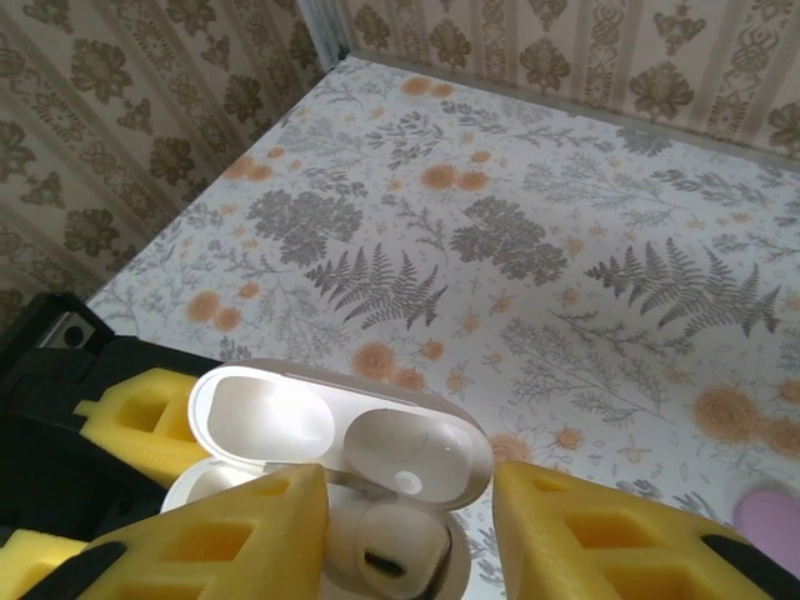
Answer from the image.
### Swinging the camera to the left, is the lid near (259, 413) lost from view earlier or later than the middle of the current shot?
Later

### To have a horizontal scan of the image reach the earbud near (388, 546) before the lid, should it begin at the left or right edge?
Right

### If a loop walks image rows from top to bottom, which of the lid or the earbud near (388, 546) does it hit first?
The lid

